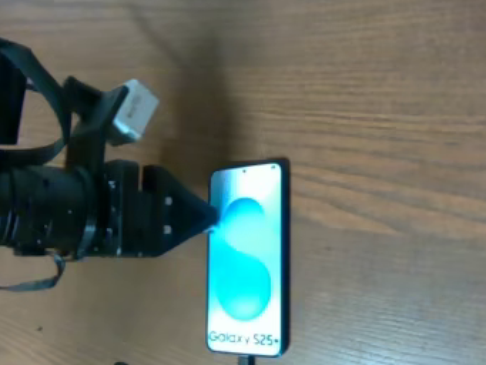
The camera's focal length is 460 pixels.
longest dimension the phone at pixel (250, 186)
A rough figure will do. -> Roughly 16 centimetres.
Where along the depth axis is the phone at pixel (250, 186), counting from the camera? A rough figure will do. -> Roughly 39 centimetres.
